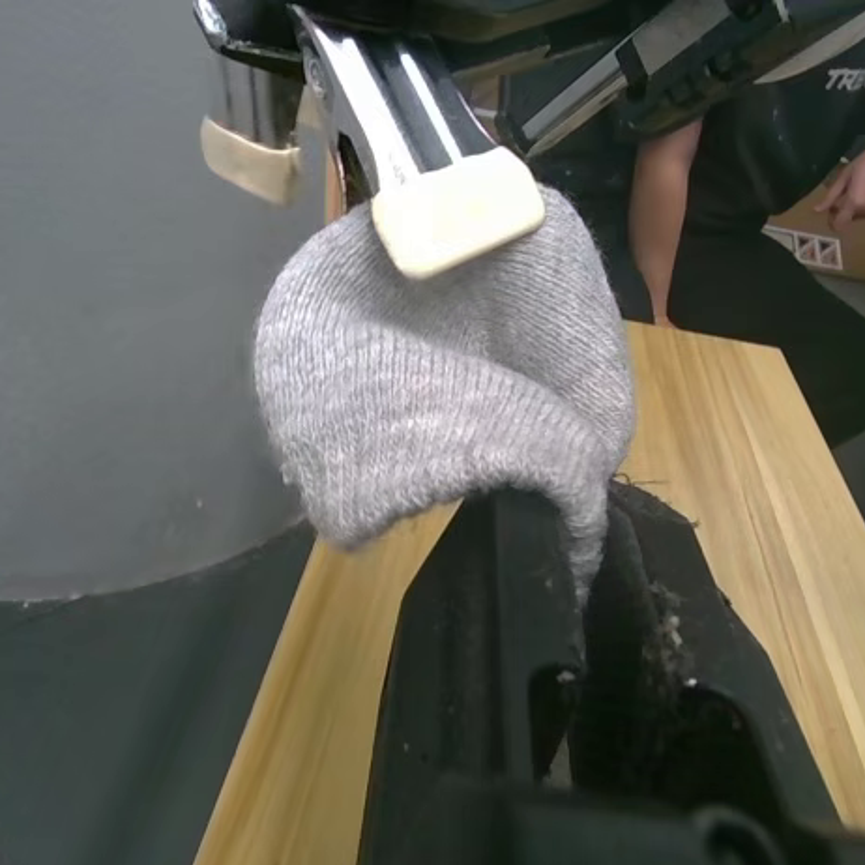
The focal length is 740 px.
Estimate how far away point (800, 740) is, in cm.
6.1
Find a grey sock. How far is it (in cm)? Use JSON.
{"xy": [414, 394], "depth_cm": 7.8}
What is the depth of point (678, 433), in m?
0.419
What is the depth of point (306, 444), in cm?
7.8
